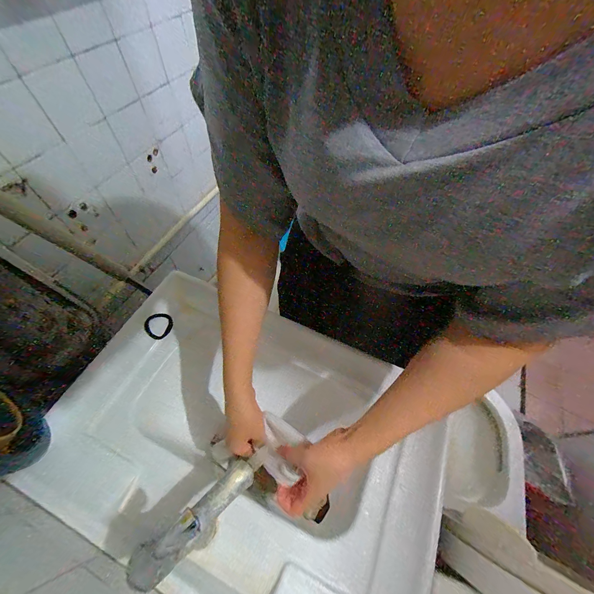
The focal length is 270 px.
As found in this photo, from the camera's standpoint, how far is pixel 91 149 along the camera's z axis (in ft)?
2.033

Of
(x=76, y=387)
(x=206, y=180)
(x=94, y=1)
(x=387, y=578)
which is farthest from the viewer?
(x=206, y=180)

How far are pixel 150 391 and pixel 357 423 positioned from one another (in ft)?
1.221

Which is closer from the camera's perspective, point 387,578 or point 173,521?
point 387,578

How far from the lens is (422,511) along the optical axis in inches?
15.30

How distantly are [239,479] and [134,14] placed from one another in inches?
35.75

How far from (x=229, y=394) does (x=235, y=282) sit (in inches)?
5.98

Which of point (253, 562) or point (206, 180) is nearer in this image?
point (253, 562)

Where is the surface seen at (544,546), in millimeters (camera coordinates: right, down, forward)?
(295, 296, 324)

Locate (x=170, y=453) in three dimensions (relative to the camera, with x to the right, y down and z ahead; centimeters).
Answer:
(-22.1, 27.4, 47.6)

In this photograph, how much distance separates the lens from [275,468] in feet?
1.217

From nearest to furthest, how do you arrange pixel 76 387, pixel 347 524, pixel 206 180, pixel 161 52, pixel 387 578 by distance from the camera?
pixel 387 578, pixel 347 524, pixel 76 387, pixel 161 52, pixel 206 180

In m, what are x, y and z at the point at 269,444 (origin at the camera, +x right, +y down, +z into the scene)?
(-0.040, 0.213, 0.392)

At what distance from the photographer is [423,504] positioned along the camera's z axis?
1.288ft

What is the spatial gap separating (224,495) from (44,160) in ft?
2.309

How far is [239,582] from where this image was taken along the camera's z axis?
1.139ft

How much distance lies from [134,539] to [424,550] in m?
0.394

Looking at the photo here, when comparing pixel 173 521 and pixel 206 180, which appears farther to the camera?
pixel 206 180

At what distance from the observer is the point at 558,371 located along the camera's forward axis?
352 millimetres

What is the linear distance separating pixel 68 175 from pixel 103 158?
8.8 cm

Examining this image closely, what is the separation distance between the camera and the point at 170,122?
0.779 meters

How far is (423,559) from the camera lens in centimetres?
36.0

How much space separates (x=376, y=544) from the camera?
0.378 m
